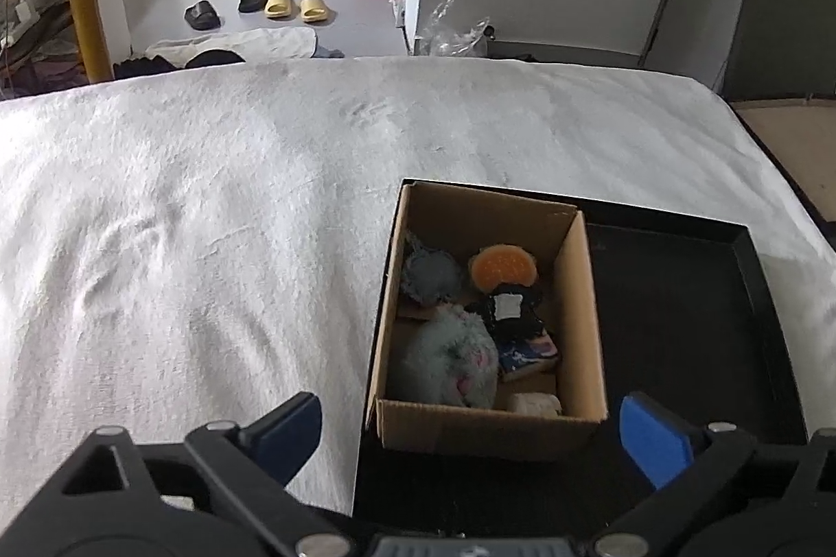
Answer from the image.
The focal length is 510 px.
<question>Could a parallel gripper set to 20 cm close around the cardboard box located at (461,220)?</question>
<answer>Yes.</answer>
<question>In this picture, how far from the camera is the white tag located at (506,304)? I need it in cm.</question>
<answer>38.6 cm.</answer>
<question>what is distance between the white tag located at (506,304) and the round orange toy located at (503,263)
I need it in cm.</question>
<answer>4.6 cm.</answer>
